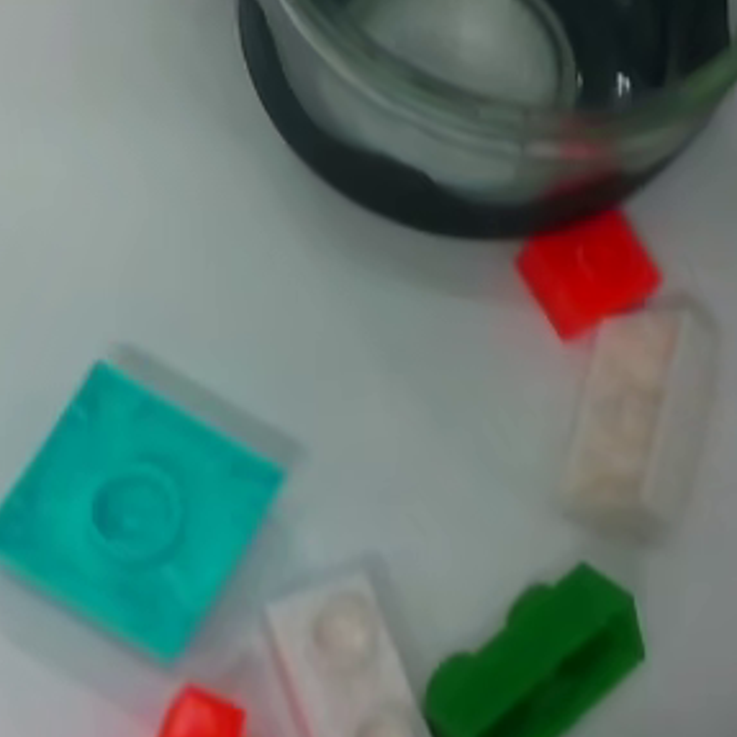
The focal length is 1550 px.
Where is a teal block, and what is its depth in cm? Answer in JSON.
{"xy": [137, 509], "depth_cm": 22.1}
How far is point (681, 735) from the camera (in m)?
0.226
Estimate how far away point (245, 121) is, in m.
0.249
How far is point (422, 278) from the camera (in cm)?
24.4
